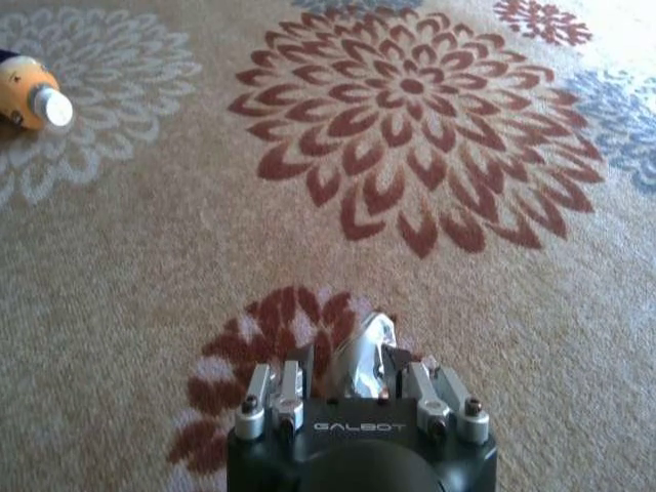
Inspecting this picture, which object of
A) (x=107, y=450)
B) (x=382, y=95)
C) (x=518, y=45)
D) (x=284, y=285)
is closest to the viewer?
(x=107, y=450)

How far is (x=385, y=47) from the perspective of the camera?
62.9cm

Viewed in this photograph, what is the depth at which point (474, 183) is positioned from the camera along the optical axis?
0.428m

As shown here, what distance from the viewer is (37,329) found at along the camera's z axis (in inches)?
11.22

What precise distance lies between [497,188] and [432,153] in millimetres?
90

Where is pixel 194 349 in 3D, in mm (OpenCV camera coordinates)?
(-118, 64, 285)

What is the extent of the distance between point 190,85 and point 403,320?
0.419m

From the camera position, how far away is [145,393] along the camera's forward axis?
263 millimetres

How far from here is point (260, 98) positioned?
504mm

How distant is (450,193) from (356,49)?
319mm

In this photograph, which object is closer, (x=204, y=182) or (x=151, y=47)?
(x=204, y=182)

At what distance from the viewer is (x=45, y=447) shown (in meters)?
0.239

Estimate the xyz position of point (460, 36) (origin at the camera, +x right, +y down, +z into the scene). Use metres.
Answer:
(0.264, -0.329, 0.684)

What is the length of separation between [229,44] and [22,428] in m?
0.512

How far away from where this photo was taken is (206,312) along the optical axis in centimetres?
30.5

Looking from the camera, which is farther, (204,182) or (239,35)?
(239,35)

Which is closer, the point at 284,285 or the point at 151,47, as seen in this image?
the point at 284,285

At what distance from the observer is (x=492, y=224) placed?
0.390m

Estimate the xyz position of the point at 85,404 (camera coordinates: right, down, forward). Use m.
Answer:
(-0.190, 0.090, 0.255)

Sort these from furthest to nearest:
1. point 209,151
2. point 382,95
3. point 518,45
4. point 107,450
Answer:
point 518,45
point 382,95
point 209,151
point 107,450

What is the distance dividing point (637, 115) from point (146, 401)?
75.4 centimetres

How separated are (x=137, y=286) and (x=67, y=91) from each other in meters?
0.325

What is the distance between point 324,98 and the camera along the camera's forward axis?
0.516 m
